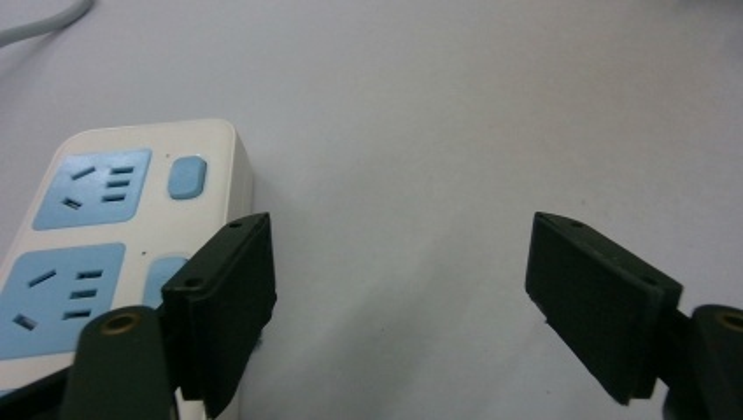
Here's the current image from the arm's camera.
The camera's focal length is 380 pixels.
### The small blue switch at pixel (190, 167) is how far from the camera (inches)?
5.5 inches.

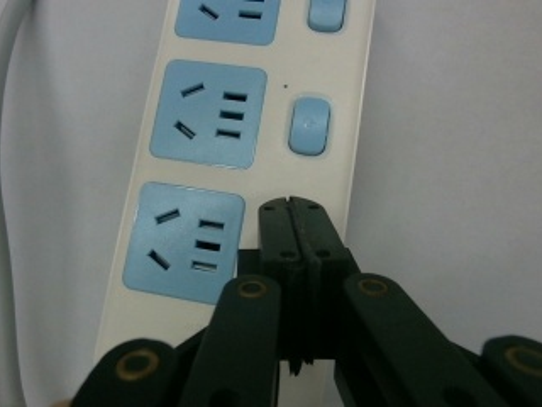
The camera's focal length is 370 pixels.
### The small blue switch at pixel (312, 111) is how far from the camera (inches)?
4.6 inches.

